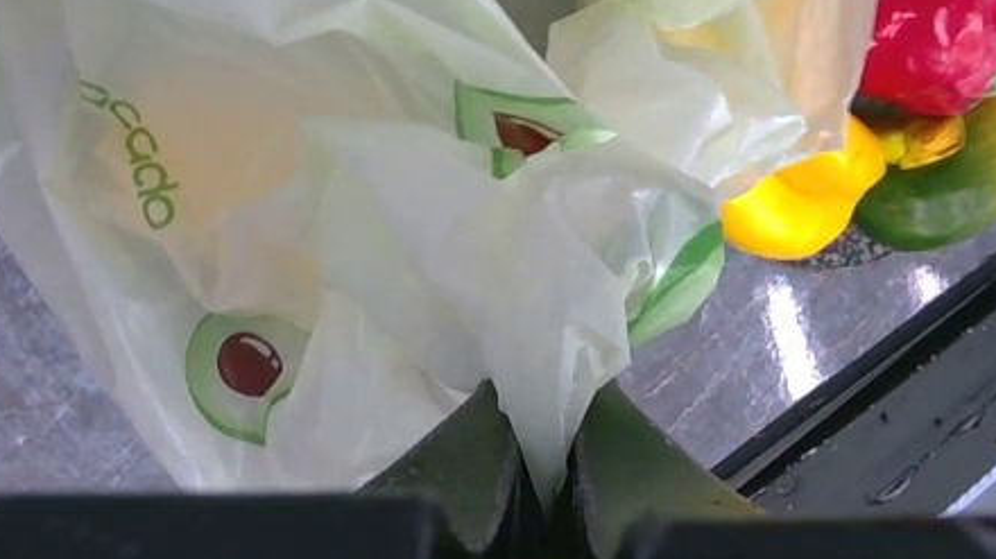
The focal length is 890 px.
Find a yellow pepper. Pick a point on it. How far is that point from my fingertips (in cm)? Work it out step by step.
Where the fingertips would meet: at (550, 338), depth ≈ 14.9 cm
Yellow pepper: at (797, 211), depth ≈ 36.0 cm
Forward = object depth - fingertip depth = 36.0 - 14.9 = 21.1 cm
Right of the fingertips ≈ 9.8 cm
Down from the fingertips ≈ -2.5 cm
Distance = √(forward² + right² + down²) = √(21.1² + 9.8² + (-2.5)²) = 23.4 cm
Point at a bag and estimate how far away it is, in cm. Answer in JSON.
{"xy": [143, 143], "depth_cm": 22.1}
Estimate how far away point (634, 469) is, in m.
0.087
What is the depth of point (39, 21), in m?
0.223
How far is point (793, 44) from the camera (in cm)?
29.6
